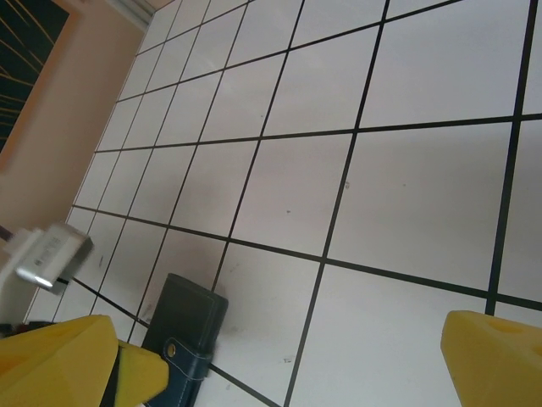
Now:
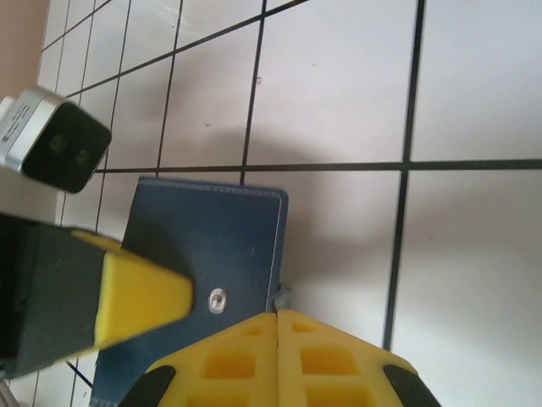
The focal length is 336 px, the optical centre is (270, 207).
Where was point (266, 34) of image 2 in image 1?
[358, 145]
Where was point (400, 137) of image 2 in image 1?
[488, 269]
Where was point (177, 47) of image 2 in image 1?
[264, 134]
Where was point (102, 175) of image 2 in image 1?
[166, 230]
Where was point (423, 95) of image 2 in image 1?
[512, 237]
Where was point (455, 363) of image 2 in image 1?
out of view
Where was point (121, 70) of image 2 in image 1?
[201, 140]
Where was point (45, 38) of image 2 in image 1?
[123, 92]
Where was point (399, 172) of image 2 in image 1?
[486, 301]
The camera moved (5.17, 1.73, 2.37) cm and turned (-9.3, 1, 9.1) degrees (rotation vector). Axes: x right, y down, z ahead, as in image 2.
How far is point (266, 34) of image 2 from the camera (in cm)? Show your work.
Match in image 1: (358, 145)
Lens distortion: small
Without the rotation = (358, 145) rotated by (9.3, -1, -9.1) degrees = (340, 73)
Shift in x = 340 - 266 = 74 px
Pixels from centre = 340 - 270 = 70 px
Depth = (focal length * move right - pixels from centre * move ahead) / shift = (336 * 5.17 - 70 * 2.37) / 74 = (1737.12 - 165.9) / 74 = 1571.22 / 74 = 21.2 cm
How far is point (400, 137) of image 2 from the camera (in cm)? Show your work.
Match in image 1: (488, 269)
Lens distortion: small
Without the rotation = (488, 269) rotated by (9.3, -1, -9.1) degrees = (481, 180)
Shift in x = 481 - 400 = 81 px
Pixels from centre = 481 - 270 = 211 px
Depth = (focal length * move right - pixels from centre * move ahead) / shift = (336 * 5.17 - 211 * 2.37) / 81 = (1737.12 - 500.07) / 81 = 1237.05 / 81 = 15.3 cm
